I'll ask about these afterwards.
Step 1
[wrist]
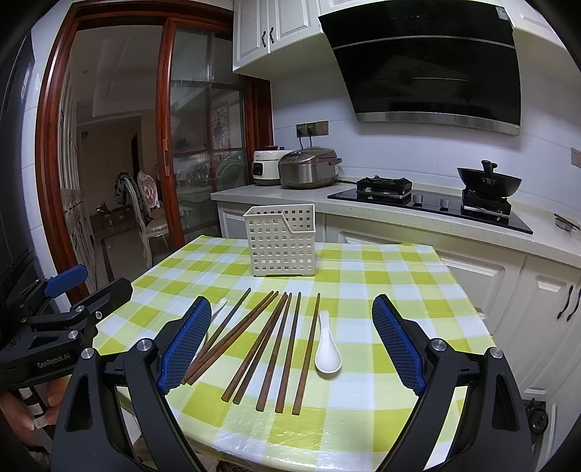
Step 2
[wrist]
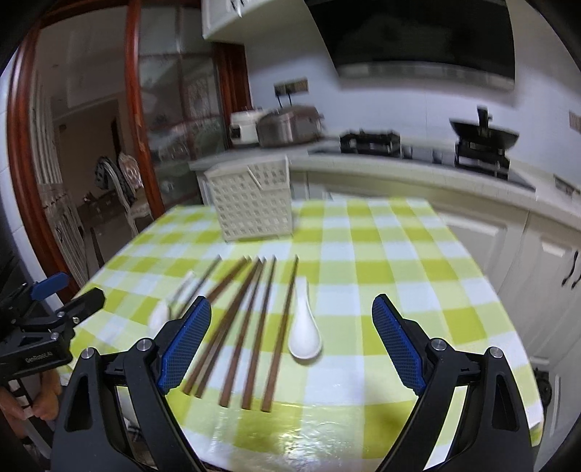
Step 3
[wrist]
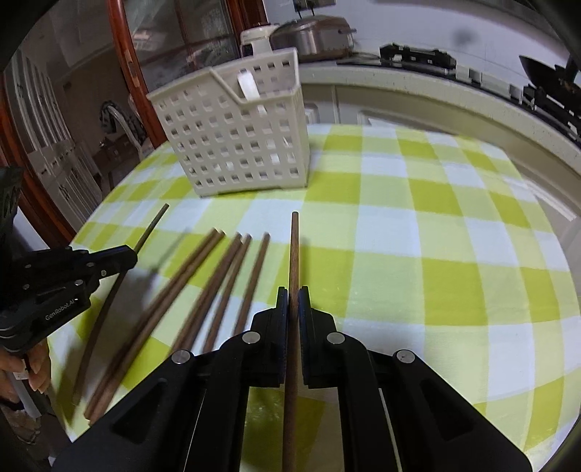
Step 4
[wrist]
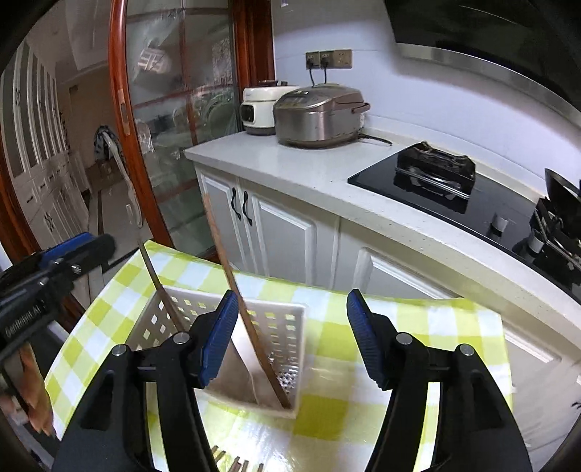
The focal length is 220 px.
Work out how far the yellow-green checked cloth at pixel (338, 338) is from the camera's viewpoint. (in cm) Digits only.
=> 29.5
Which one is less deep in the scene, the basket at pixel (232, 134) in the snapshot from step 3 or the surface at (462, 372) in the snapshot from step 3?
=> surface at (462, 372) in the snapshot from step 3
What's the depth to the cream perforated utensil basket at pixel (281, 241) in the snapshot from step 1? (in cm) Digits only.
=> 47.2
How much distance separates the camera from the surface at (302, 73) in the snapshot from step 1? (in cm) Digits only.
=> 124.6
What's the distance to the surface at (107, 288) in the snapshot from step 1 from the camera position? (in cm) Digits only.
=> 11.1
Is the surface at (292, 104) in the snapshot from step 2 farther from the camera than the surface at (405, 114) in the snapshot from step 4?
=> yes
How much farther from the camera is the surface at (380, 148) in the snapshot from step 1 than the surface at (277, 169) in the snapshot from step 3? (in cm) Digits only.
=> 90.8
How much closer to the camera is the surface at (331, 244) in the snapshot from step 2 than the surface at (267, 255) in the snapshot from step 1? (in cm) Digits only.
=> 7.9
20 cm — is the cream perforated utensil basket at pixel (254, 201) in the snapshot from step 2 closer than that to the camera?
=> no
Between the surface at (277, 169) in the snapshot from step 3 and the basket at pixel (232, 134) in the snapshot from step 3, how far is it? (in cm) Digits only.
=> 6.0
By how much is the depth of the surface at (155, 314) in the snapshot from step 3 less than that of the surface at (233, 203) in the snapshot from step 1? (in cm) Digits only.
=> 103.7
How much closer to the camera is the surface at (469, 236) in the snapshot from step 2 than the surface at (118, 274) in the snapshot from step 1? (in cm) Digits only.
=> 155.6
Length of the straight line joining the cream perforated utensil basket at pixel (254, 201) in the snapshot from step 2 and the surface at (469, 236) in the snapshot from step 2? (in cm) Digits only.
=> 58.5
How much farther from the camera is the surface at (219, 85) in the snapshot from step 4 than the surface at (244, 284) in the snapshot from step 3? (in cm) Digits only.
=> 80.1
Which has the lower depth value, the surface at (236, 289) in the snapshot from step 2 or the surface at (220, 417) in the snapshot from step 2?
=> surface at (220, 417) in the snapshot from step 2
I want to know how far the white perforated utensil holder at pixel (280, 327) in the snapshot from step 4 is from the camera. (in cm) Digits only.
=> 19.2
